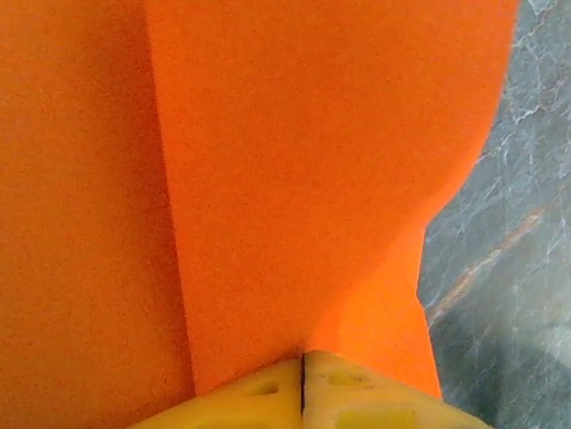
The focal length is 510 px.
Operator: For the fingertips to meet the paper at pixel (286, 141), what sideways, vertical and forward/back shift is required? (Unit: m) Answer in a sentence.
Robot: My fingers reach the paper at pixel (286, 141) once I move 0.00 metres to the left, 0.05 metres up and 0.00 metres forward.
